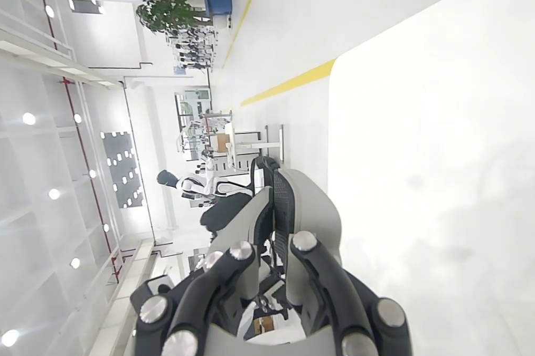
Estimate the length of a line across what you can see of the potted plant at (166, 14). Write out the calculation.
Physical size ≈ 113.0 cm
Opposite edges: (139, 18), (197, 11)
Size in the image = √((197 - 139)² + (18 - 11)²) = 58 px
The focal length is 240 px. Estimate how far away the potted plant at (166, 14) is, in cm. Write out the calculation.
Distance = focal length · physical size / size in the image = 240 · 113.0 / 58 = 467.6 cm
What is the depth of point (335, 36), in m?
1.64
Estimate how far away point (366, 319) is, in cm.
6.4
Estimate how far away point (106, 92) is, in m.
6.35
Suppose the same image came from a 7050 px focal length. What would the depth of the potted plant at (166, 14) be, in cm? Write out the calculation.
Distance = focal length · physical size / size in the image = 7050 · 113.0 / 58 = 13735.3 cm
